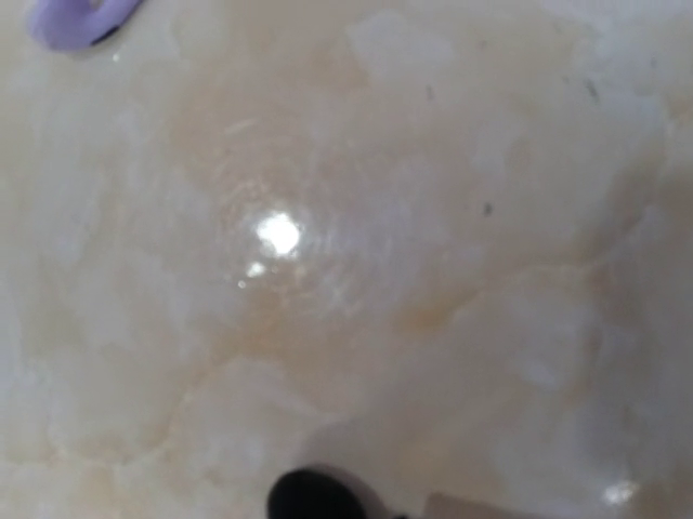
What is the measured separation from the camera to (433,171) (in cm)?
10.1

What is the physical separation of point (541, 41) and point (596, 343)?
2.25 inches

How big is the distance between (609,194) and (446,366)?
4.4 cm

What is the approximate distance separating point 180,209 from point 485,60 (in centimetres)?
6.8

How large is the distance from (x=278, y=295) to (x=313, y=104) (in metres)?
0.04

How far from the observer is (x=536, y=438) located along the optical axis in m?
0.10

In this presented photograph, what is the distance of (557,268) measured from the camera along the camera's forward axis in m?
0.10

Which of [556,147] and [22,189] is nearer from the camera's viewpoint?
[556,147]

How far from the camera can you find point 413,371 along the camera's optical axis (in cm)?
10.2

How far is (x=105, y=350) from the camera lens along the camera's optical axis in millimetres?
117

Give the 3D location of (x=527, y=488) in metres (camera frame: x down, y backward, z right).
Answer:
(0.043, -0.097, 0.035)

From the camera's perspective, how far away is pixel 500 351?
98 mm

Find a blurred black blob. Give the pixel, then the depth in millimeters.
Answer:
(314, 497), 102 millimeters

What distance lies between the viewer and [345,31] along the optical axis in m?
0.10

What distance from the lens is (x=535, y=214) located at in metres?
0.10

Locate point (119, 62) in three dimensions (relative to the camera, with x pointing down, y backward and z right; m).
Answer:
(-0.045, -0.117, -0.050)

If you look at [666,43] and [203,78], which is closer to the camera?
[666,43]
